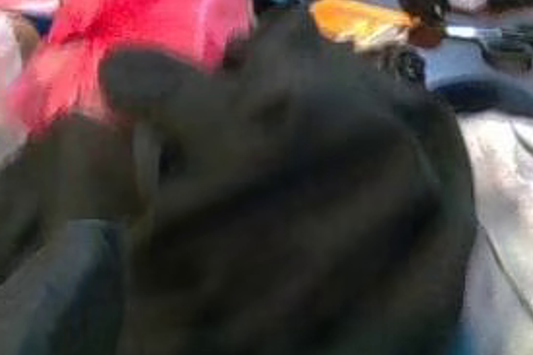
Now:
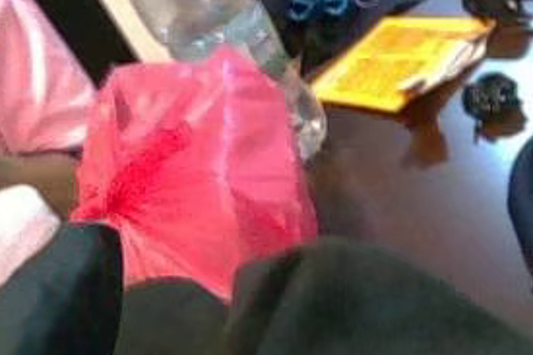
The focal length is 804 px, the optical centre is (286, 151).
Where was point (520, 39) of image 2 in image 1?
[435, 38]
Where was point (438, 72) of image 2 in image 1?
[366, 40]
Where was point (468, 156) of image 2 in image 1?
hidden
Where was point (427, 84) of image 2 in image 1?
[356, 45]
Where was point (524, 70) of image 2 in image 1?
[433, 57]
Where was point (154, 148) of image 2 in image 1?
out of view
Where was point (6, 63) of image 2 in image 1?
out of view
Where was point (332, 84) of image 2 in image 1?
hidden
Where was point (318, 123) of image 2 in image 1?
hidden
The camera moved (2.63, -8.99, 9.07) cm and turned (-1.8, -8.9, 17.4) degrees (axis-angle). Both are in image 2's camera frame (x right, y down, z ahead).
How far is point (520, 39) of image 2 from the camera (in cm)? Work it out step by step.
Match in image 1: (435, 38)
Lens distortion: small
Without the rotation = (435, 38) rotated by (1.8, 8.9, -17.4) degrees = (521, -53)
Disparity in y = -53 - 39 = -92 px
Pixels from centre = -53 - 151 = -204 px
Depth = (focal length * move down - pixels from centre * move ahead) / disparity = (804 * (-8.99) - (-204) * 9.07) / (-92) = (-7227.96 - (-1850.28)) / (-92) = -5377.68 / (-92) = 58.5 cm
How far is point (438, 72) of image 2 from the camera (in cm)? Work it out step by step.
Match in image 1: (366, 40)
Lens distortion: small
Without the rotation = (366, 40) rotated by (1.8, 8.9, -17.4) degrees = (452, -27)
Disparity in y = -27 - 72 = -99 px
Pixels from centre = -27 - 151 = -178 px
Depth = (focal length * move down - pixels from centre * move ahead) / disparity = (804 * (-8.99) - (-178) * 9.07) / (-99) = (-7227.96 - (-1614.46)) / (-99) = -5613.5 / (-99) = 56.7 cm
